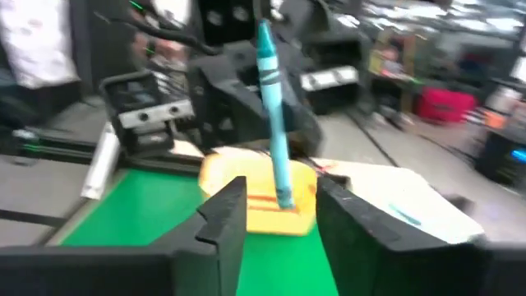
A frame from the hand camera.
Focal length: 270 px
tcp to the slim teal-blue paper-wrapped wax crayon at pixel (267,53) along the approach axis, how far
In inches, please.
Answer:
1.3 inches
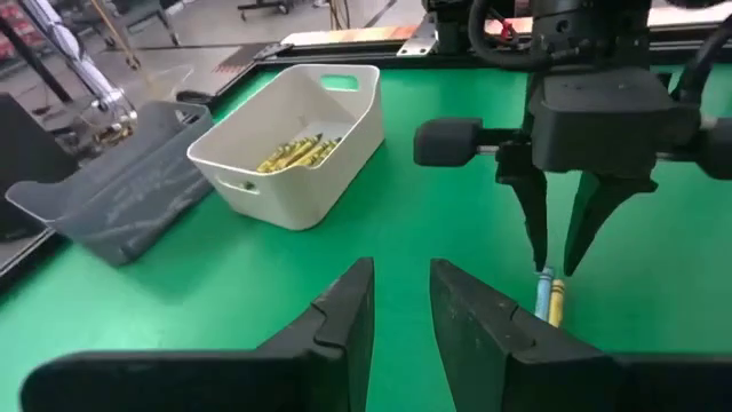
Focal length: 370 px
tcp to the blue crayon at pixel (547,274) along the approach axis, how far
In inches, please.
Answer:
5.6 inches
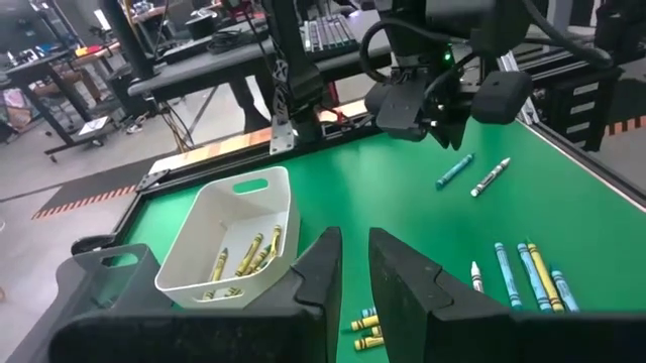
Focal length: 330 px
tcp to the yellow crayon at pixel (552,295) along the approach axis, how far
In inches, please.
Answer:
5.9 inches
